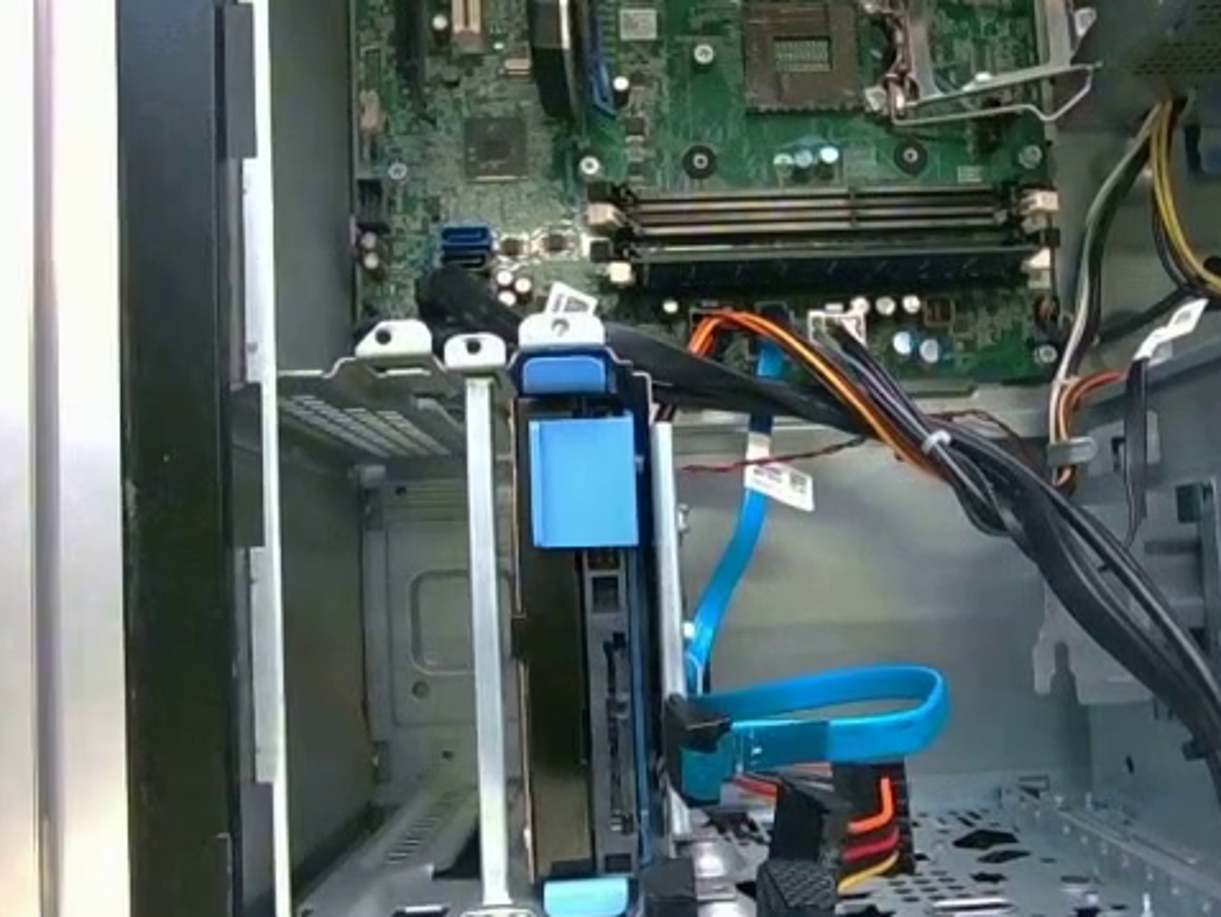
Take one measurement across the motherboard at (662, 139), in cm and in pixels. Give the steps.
True size ≈ 24.6 cm
Edge pixels: (356, 139), (1048, 139)
Apparent size = 1048 - 356 = 692 px
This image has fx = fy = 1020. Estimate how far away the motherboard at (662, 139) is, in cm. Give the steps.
Distance = focal length × true size / apparent size = 1020 × 24.6 / 692 = 36.3 cm
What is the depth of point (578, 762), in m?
0.210
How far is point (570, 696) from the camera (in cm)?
21.0
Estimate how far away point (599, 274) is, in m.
0.353
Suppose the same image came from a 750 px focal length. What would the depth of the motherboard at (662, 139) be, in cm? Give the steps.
Distance = focal length × true size / apparent size = 750 × 24.6 / 692 = 26.7 cm
